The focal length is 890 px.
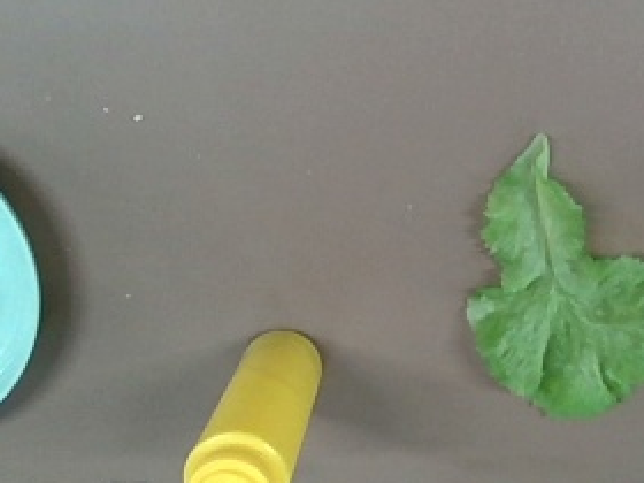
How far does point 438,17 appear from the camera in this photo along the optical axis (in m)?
0.48

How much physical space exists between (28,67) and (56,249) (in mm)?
106

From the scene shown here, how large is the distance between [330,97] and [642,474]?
0.30 meters

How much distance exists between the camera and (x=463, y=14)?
0.48 meters

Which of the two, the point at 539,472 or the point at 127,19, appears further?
the point at 539,472

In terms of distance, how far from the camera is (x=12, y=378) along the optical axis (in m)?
0.56

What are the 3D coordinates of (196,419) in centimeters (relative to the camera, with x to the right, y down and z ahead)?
(-7.4, 10.9, 57.7)

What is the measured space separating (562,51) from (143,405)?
0.33 meters

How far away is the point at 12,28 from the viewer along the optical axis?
1.719 ft

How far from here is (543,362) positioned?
519 mm

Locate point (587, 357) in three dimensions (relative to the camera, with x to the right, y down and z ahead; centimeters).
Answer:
(15.7, 6.9, 51.5)

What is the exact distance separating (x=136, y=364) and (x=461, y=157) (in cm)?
23.4

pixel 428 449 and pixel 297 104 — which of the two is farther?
pixel 428 449

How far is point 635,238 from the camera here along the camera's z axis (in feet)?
1.65

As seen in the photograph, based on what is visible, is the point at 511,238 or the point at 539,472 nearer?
the point at 511,238

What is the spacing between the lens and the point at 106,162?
0.54 m

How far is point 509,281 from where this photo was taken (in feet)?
1.68

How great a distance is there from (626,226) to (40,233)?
344 millimetres

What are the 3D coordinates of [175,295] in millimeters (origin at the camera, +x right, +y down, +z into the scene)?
(-84, 31, 555)

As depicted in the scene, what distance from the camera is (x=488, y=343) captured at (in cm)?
51.3

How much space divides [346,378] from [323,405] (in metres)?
0.02
